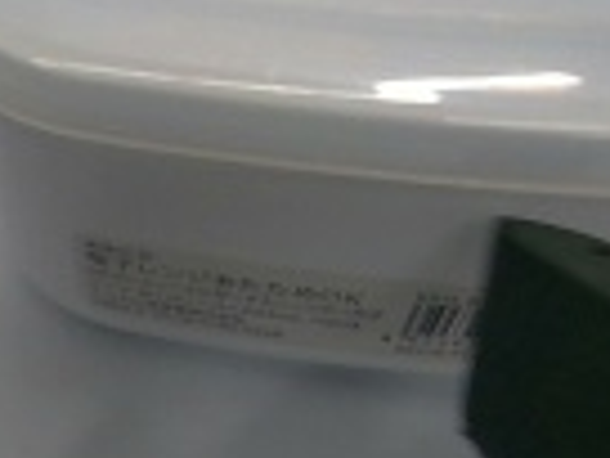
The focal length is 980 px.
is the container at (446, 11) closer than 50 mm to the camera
Nope
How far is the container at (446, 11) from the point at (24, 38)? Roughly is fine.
44 mm
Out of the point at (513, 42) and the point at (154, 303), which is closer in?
The point at (513, 42)
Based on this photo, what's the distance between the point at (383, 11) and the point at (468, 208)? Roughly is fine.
22 mm
